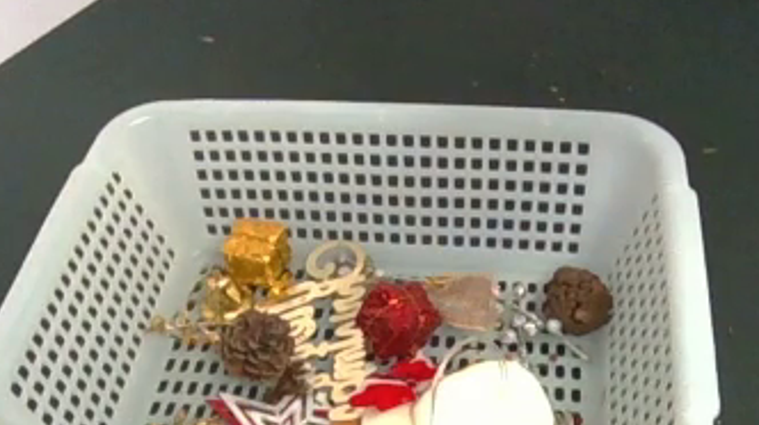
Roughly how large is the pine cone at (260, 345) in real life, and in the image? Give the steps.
Actual size ≈ 4.1 cm
Opposite edges: (221, 336), (290, 353)
Apparent size = √((290 - 221)² + (353 - 336)²) = 71 px
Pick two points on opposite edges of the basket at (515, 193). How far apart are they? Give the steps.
Actual size ≈ 35.2 cm
Opposite edges: (15, 284), (713, 342)
Apparent size = √((713 - 15)² + (342 - 284)²) = 700 px
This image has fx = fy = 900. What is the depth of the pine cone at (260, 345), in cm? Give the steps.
Depth = focal length · actual size / apparent size = 900 · 4.1 / 71 = 52.0 cm
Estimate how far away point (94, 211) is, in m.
0.517
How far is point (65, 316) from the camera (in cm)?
49.2
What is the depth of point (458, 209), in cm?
57.0
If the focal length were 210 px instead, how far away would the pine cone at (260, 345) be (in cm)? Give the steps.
Depth = focal length · actual size / apparent size = 210 · 4.1 / 71 = 12.1 cm
